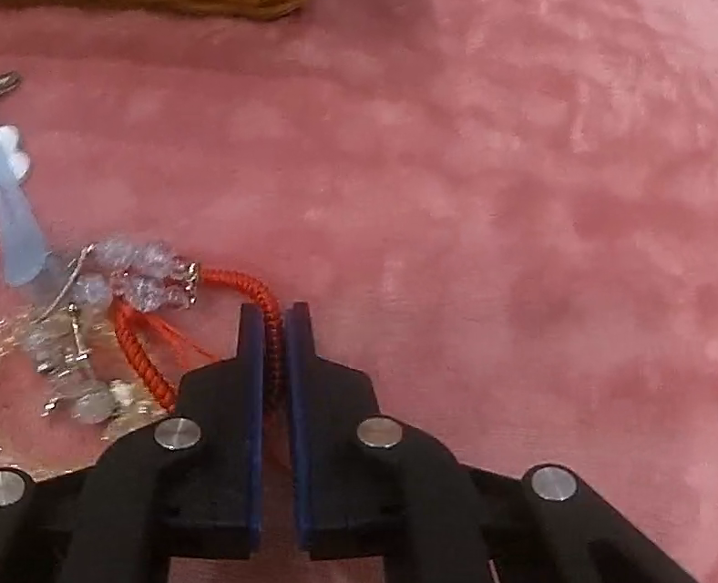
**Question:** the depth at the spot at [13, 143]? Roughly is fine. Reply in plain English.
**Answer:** Close to 14cm.

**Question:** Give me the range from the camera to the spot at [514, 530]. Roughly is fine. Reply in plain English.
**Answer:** Approximately 7cm.

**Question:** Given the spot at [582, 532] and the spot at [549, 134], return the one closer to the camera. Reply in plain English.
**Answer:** The spot at [582, 532] is closer to the camera.

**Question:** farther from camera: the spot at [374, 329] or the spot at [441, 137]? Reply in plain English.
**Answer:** The spot at [441, 137] is further away.

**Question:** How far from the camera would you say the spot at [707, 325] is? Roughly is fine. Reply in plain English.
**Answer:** Somewhere near 16cm.

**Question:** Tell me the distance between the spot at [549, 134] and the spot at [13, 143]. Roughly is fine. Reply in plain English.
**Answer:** Around 18cm.

